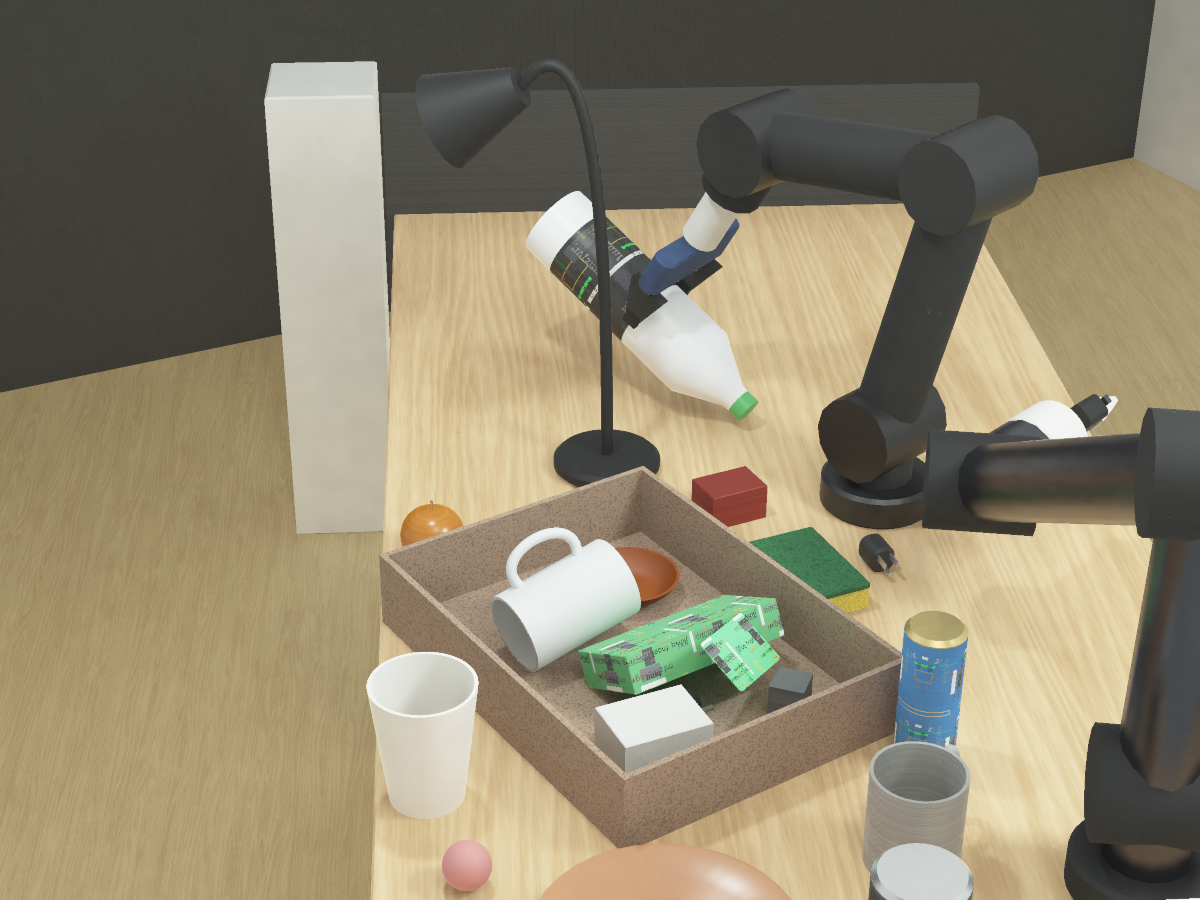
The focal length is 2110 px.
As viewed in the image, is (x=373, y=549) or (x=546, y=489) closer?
(x=546, y=489)

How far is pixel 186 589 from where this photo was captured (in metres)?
3.760

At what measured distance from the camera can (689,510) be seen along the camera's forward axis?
204.3cm

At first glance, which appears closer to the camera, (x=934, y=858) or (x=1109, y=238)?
(x=934, y=858)

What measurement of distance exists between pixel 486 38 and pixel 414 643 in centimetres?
282.5

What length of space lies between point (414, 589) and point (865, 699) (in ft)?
1.374

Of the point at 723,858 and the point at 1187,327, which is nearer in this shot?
the point at 723,858

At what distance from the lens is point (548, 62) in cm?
203.7

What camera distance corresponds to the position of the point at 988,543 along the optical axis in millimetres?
2124

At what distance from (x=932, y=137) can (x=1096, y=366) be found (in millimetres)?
2715

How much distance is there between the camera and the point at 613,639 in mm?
1905

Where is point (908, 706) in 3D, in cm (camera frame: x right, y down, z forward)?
(26.0, 21.6, 177.7)

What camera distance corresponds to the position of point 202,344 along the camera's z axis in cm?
457.2

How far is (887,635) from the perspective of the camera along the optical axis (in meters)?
1.980

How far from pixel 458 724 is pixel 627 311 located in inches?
28.25

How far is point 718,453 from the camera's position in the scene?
2.280 m

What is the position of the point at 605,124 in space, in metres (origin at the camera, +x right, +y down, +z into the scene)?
(0.007, -0.432, 2.799)
